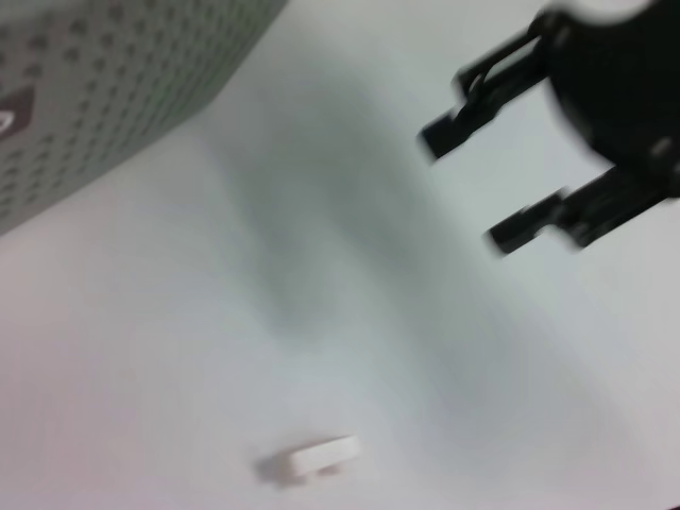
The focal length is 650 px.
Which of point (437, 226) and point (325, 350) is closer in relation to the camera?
point (325, 350)

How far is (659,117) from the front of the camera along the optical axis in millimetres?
175

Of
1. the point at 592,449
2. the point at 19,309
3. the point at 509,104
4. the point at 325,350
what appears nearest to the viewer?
the point at 19,309

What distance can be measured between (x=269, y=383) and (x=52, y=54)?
171 millimetres

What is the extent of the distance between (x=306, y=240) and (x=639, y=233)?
26.5 cm

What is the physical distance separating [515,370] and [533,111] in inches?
7.41

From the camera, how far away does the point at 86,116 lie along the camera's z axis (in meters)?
0.19

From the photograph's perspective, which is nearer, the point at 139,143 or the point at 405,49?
the point at 139,143

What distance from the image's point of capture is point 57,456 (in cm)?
22.9

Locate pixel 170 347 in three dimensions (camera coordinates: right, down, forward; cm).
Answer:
(-6.5, 3.6, 26.2)

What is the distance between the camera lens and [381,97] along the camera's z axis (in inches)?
14.67

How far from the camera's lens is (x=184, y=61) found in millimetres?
213

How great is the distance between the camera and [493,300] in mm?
361

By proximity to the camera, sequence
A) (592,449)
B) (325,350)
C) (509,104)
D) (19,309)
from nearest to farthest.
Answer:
(19,309) → (325,350) → (592,449) → (509,104)

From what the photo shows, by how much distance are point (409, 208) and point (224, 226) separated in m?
0.11

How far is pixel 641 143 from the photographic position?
6.96 inches

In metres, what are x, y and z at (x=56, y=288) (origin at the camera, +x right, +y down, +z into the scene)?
(-0.104, 0.011, 0.247)

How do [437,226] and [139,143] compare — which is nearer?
[139,143]

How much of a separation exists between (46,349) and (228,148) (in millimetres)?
123

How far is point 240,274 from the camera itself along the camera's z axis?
0.946 ft

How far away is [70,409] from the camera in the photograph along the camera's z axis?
236 mm

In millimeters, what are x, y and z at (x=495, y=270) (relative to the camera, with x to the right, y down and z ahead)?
(93, 6, 370)

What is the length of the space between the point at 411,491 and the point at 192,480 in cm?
10.2
